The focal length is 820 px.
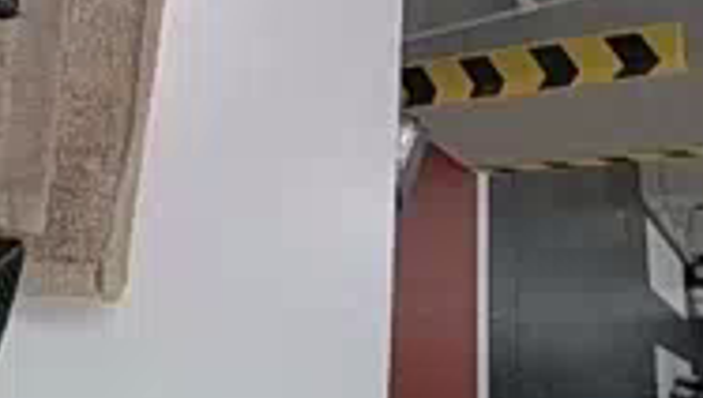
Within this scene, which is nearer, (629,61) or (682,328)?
(629,61)

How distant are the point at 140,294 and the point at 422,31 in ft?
6.667

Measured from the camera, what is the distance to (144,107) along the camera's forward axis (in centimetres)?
24.0

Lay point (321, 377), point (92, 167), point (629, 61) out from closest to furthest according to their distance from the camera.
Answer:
point (92, 167)
point (321, 377)
point (629, 61)

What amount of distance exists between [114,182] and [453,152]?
2.495 meters

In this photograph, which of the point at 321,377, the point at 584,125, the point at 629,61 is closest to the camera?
the point at 321,377

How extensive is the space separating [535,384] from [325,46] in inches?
130.00

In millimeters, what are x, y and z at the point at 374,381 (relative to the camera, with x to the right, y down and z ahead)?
(9, 80, 372)

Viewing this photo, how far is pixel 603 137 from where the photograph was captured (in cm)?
248.6

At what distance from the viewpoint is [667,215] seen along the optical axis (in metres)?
7.082

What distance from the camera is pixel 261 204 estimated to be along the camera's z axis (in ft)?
1.002

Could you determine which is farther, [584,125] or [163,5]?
[584,125]

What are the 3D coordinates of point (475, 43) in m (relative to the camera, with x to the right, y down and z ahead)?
(0.324, -0.414, 2.145)

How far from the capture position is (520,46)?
6.878ft

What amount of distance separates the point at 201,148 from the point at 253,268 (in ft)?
0.165

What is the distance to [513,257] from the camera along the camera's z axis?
335.1cm

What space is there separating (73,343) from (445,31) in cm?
204.5

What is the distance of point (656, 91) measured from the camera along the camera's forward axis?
83.34 inches

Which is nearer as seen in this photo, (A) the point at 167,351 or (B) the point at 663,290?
(A) the point at 167,351

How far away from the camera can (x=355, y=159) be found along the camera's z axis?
0.371 metres

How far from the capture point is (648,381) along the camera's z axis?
19.008ft

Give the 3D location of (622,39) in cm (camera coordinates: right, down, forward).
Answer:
(65.2, -39.0, 198.1)

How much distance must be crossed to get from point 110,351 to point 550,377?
362.4cm
